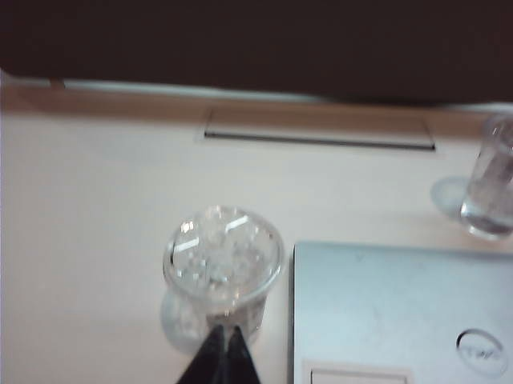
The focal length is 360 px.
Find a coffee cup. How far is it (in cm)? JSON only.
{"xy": [223, 265], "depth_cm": 27.3}
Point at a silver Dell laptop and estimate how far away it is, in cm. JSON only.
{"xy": [385, 313], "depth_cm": 34.5}
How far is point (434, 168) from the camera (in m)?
0.550
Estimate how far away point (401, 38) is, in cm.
59.9
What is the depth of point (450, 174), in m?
0.540
